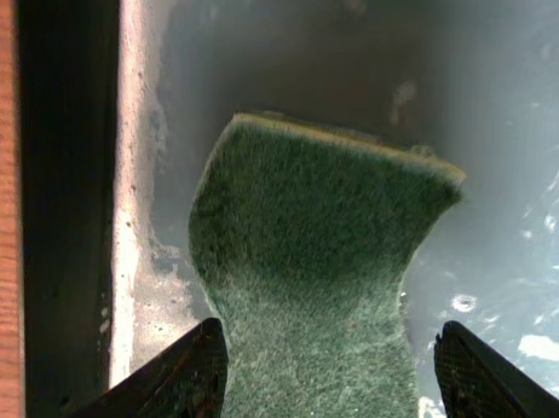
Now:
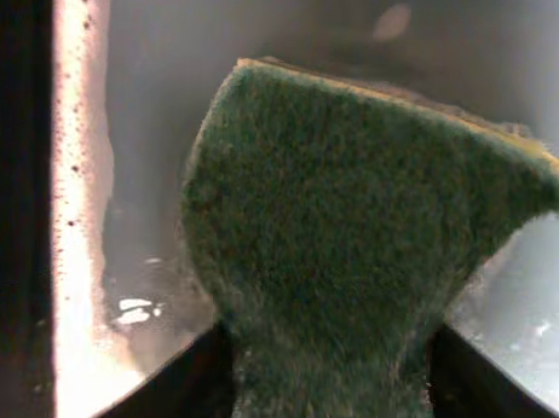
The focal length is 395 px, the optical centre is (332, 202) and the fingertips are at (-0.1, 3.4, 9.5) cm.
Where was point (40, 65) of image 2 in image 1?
[108, 117]
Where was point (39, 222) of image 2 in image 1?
[104, 224]
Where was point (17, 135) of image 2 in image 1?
[91, 164]
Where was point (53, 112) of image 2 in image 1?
[117, 149]
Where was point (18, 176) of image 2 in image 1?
[90, 192]
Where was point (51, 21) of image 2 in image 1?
[117, 88]
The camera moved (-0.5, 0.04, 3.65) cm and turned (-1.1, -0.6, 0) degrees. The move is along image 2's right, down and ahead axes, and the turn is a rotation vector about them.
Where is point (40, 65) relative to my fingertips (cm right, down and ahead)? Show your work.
Match in image 1: (108, 117)
Lens distortion: small
Corrected for the turn = (108, 117) rotated by (1.1, 0.6, 0) degrees = (112, 110)
Shift in x = 112 − 40 = 72 px
Pixels from centre = 112 − 332 = -220 px
Depth = (focal length × move right − pixels from centre × move ahead) / shift = (395 × (-0.5) − (-220) × 3.65) / 72 = (-197.5 − (-803)) / 72 = 605.5 / 72 = 8.4 cm
Right of the camera = (x − centre x) × depth / focal length = (40 − 332) × 8.4 / 395 = -6.2 cm
Down from the camera = (y − centre y) × depth / focal length = (65 − 202) × 8.4 / 395 = -2.9 cm
Offset = (right, down, depth) − fingertips = (-6.2, -2.9, 8.4) − (-0.1, 3.4, 9.5) = (-6.1, -6.3, -1.1) cm
Between the fingers? no
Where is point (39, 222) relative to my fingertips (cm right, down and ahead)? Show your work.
Match in image 1: (104, 224)
Lens distortion: small
Corrected for the turn = (104, 224) rotated by (1.1, 0.6, 0) degrees = (110, 216)
Shift in x = 110 − 39 = 71 px
Pixels from centre = 110 − 332 = -222 px
Depth = (focal length × move right − pixels from centre × move ahead) / shift = (395 × (-0.5) − (-222) × 3.65) / 71 = (-197.5 − (-810.3)) / 71 = 612.8 / 71 = 8.6 cm
Right of the camera = (x − centre x) × depth / focal length = (39 − 332) × 8.6 / 395 = -6.4 cm
Down from the camera = (y − centre y) × depth / focal length = (222 − 202) × 8.6 / 395 = 0.4 cm
Offset = (right, down, depth) − fingertips = (-6.4, 0.4, 8.6) − (-0.1, 3.4, 9.5) = (-6.3, -3.0, -0.9) cm
Between the fingers? no
